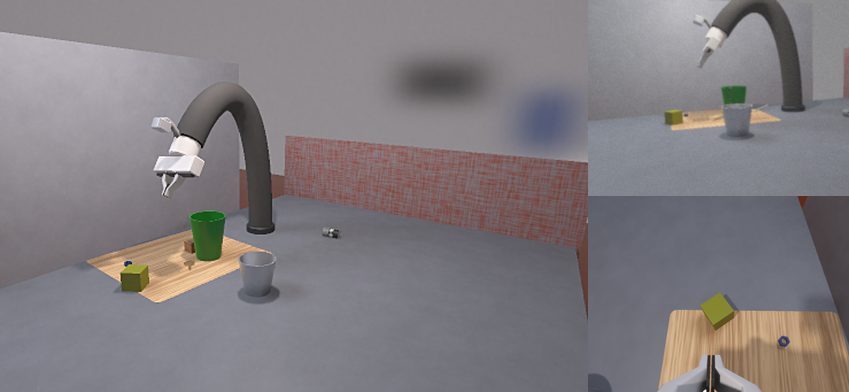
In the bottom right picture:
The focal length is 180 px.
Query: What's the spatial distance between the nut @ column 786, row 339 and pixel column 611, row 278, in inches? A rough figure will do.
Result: 15 in
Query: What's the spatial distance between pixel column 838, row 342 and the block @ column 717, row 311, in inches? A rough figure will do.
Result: 8 in
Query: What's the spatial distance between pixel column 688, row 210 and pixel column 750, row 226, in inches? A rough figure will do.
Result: 7 in
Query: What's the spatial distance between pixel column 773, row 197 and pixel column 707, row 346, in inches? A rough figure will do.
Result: 16 in
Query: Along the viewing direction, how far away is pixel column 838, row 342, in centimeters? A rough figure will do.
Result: 30 cm
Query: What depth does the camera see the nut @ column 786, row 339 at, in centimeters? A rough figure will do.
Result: 31 cm
